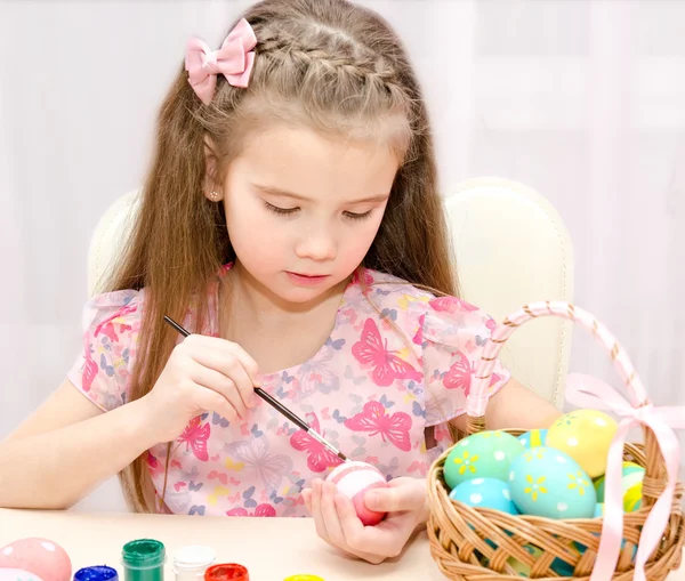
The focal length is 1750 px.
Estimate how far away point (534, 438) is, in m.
1.292
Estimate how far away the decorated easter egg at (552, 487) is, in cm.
119.0
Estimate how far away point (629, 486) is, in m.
1.224
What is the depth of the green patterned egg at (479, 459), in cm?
125.4
